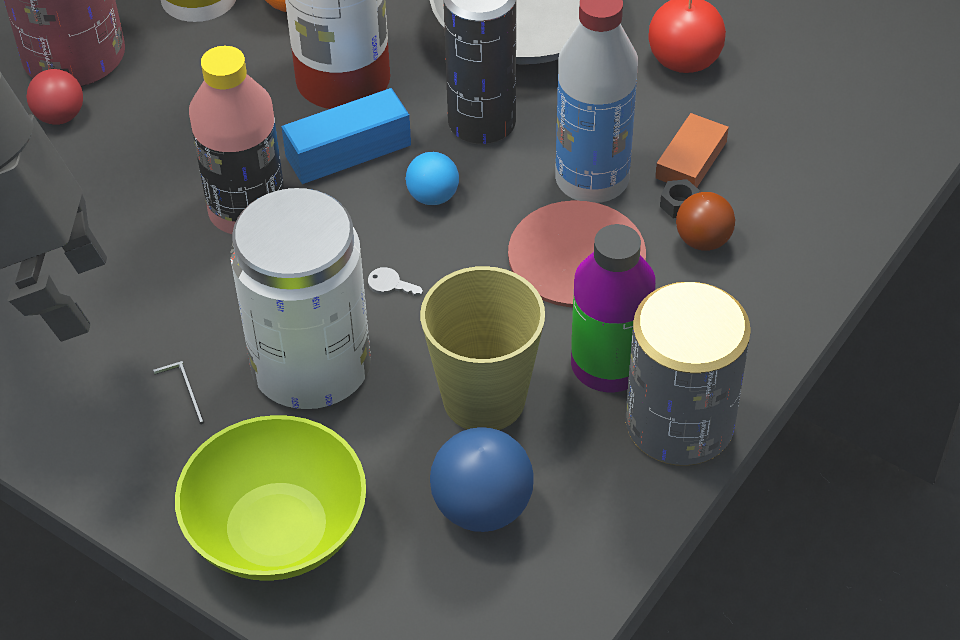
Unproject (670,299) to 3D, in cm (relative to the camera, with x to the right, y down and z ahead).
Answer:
(12.2, -1.3, 115.8)

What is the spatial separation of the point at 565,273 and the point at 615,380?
11.0cm

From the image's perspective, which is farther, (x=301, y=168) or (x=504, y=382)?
(x=301, y=168)

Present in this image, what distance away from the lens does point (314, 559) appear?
3.672 ft

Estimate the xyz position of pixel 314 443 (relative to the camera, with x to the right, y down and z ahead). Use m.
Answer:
(-0.109, 0.081, 1.191)

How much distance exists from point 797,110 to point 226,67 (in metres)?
0.458

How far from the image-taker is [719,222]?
129.9 cm

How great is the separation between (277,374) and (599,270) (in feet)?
0.744

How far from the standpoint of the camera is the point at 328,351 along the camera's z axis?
1.194m

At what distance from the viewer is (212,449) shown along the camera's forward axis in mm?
1180

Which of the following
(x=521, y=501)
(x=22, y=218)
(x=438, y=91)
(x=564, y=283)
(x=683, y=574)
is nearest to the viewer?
(x=22, y=218)

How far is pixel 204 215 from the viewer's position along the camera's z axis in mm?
1358

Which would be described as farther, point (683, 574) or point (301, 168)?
point (683, 574)

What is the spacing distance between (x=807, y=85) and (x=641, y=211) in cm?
19.3

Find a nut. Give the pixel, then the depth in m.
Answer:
(676, 191), 1.359 m

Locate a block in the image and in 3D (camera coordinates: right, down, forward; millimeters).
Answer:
(346, 135), at (-100, -139, 1360)

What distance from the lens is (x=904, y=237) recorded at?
1335 mm

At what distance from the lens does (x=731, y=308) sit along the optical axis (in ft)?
3.782

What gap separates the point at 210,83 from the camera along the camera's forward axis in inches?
49.16
